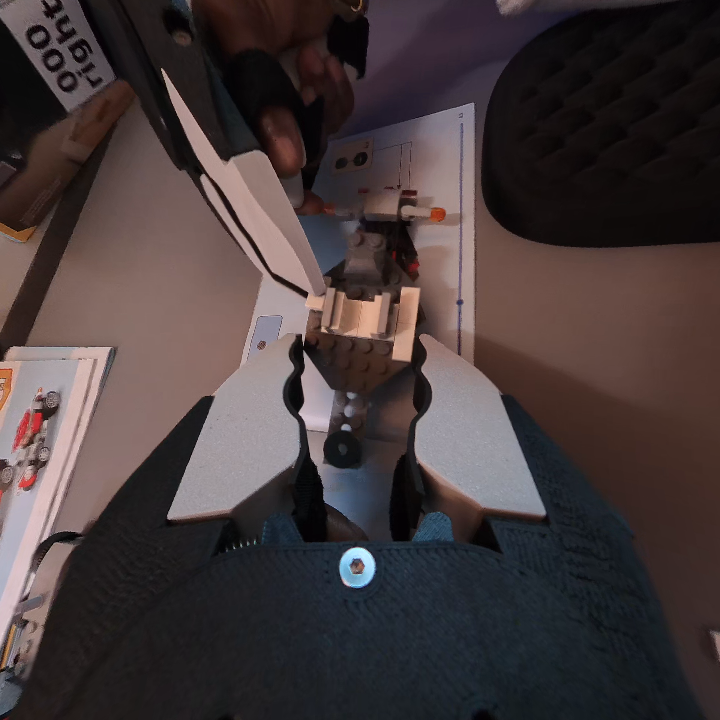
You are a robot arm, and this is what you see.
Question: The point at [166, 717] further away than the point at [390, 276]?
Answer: no

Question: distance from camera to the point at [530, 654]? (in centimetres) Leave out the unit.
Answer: 4.1

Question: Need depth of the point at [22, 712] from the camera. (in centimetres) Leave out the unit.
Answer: 4.0

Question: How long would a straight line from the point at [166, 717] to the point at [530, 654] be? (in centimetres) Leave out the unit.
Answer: 4.6

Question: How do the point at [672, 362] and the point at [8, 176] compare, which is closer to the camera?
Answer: point at [672, 362]

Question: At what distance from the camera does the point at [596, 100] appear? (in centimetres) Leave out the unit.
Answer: 13.2

